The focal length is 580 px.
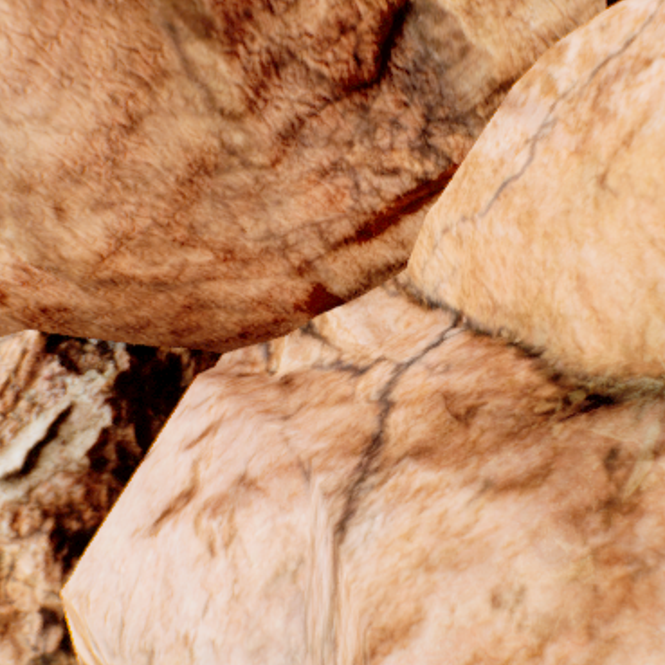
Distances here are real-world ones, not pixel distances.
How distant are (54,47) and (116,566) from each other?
203 inches

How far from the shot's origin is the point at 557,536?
2.88 metres

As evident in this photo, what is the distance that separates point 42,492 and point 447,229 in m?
5.46

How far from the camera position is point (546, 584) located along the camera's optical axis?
2.67 metres

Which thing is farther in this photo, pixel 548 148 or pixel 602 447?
pixel 548 148

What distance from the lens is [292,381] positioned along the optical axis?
7086mm

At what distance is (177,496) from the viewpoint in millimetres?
6616

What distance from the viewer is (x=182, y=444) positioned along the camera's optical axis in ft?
23.8

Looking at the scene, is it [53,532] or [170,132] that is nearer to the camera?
[170,132]

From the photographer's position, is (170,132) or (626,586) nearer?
(626,586)

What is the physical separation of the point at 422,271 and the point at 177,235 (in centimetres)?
276

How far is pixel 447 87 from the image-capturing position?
5810mm

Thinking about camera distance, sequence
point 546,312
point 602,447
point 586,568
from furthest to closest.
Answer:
point 546,312 > point 602,447 > point 586,568

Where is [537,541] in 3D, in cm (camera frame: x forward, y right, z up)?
(293, 108, -108)

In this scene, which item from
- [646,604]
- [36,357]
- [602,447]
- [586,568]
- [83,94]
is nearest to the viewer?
[646,604]

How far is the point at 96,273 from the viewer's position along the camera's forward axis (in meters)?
6.70

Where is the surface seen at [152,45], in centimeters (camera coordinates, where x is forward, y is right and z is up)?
(518, -155, 253)

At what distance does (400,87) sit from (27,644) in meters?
7.34

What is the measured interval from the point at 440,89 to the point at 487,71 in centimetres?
55

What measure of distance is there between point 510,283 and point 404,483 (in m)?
2.15

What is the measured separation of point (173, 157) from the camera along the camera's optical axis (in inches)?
229

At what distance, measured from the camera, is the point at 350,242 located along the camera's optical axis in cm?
671

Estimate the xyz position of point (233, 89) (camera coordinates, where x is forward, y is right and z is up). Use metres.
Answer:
(5.42, -0.89, 2.28)
